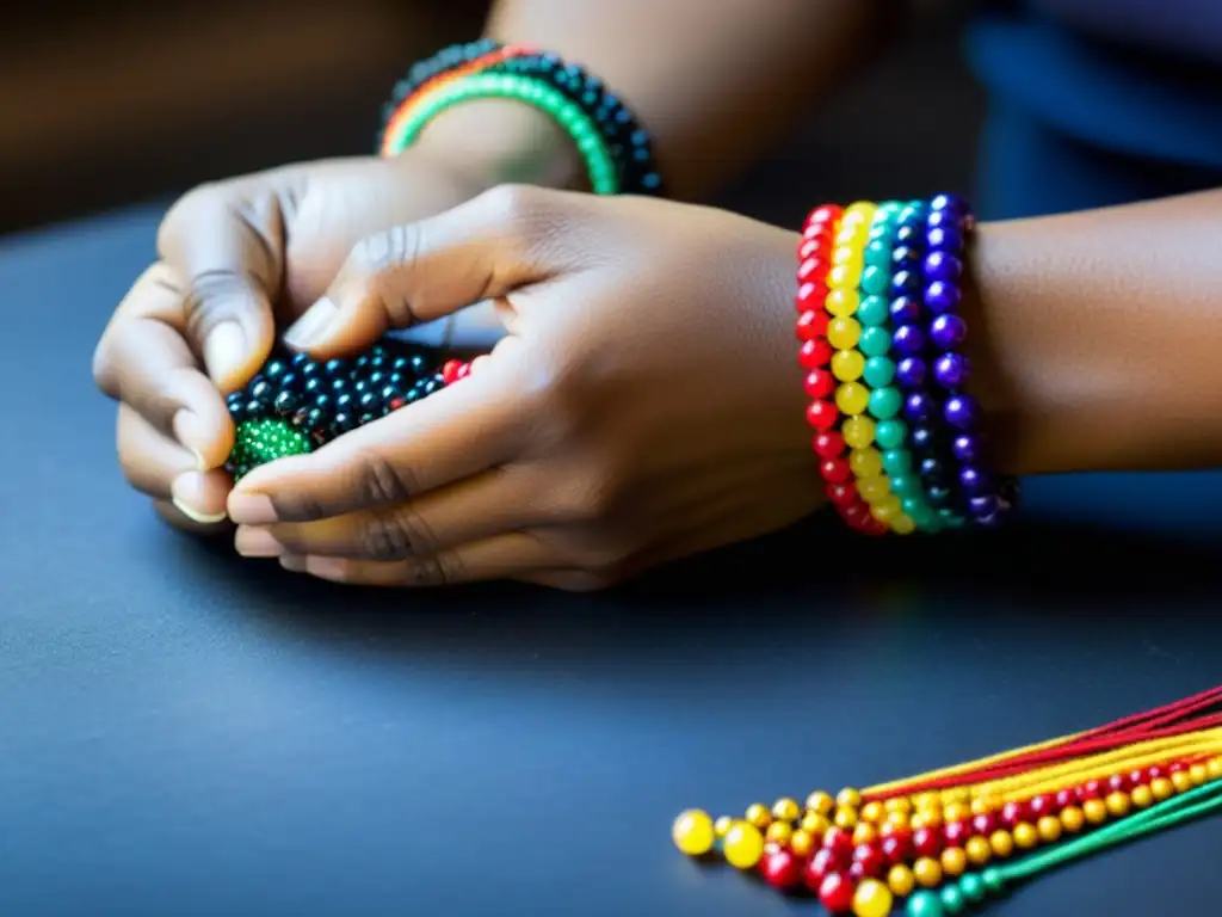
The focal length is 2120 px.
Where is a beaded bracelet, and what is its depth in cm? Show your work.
Pixel: (532, 90)
Edges: (408, 74), (650, 141)
Size in pixels = sqrt((650 - 408)^2 + (141 - 74)^2) = 251 px
Actual size: about 7.2 cm
Depth = focal length * actual size / size in pixels = 2120 * 7.2 / 251 = 60.8 cm
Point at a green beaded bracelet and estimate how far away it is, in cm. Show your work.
Pixel: (531, 98)
Edges: (431, 93), (610, 152)
Size in pixels = sqrt((610 - 431)^2 + (152 - 93)^2) = 188 px
Actual size: about 5.3 cm
Depth = focal length * actual size / size in pixels = 2120 * 5.3 / 188 = 59.8 cm
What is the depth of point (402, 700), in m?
0.471
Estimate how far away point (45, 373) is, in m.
0.603
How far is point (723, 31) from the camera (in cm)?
66.3
